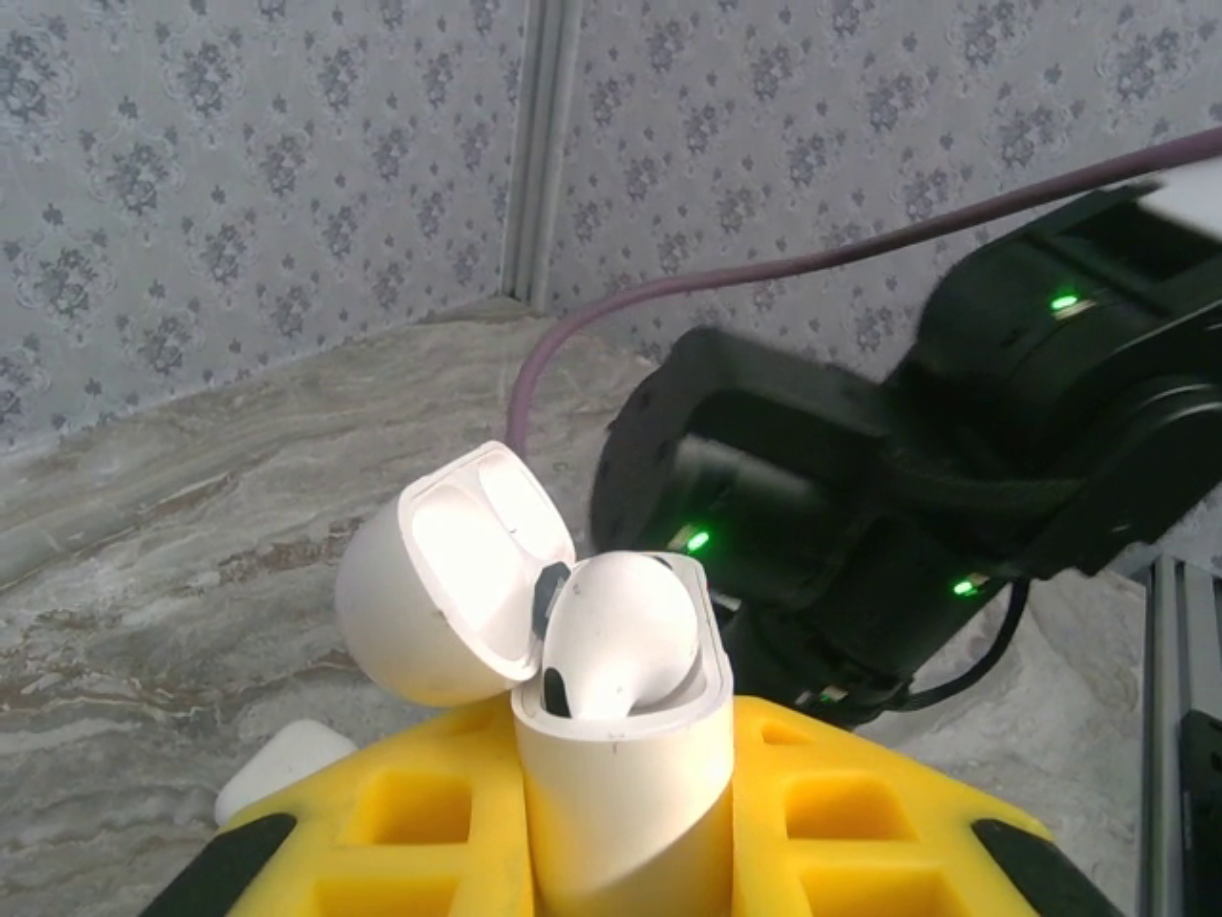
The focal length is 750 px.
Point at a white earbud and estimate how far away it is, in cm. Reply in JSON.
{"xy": [621, 639], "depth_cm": 7.0}
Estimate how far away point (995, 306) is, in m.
0.204
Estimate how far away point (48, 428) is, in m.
0.543
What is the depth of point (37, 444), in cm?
52.9
